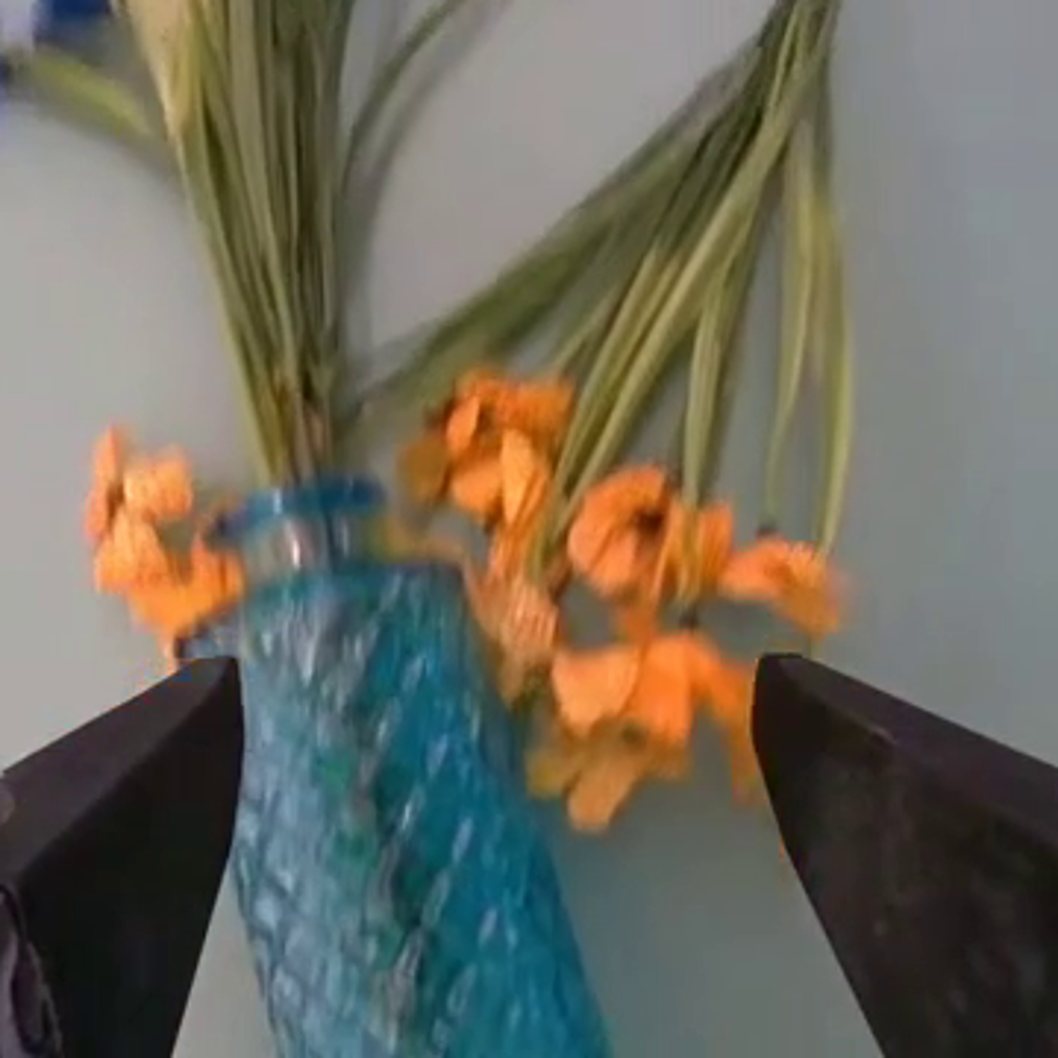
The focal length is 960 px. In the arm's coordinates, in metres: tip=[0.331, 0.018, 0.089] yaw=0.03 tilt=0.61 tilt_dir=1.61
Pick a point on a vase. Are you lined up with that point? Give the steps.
Vase: pixel (392, 868)
Spot straight below the gripper: (475, 732)
Gap right in the image: about -0.015 m
Gap up in the image: about -0.023 m
Image right, in the arm's axes = (cos(yaw), sin(yaw)) = (cos(0.03), sin(0.03)) = (1.000, 0.030)
Image up, in the arm's axes = (-sin(yaw), cos(yaw)) = (-0.030, 1.000)
Move = gap right * image right + gap up * image up = -0.015 * (1.000, 0.030) + (-0.023) * (-0.030, 1.000) = (-0.014, -0.023) m
New position = tip + move = (0.331, 0.018) + (-0.014, -0.023) = (0.317, -0.005) m
Distance to move = sqrt((-0.014)^2 + (-0.023)^2) = 0.027 m
Lined up (within 0.02 m)? 0.027 >= 0.02, so no
